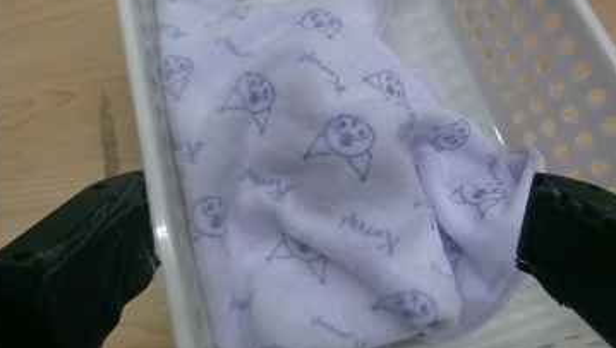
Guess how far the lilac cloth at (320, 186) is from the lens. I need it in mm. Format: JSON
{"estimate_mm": 159}
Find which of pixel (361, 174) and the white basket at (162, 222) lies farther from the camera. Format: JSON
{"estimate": "pixel (361, 174)"}
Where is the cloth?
The cloth is in the white plastic basket.
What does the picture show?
A pale lilac cloth printed with animal faces and writing lies crumpled in a white basket on a wooden surface, with two black gripper fingers at the edges.
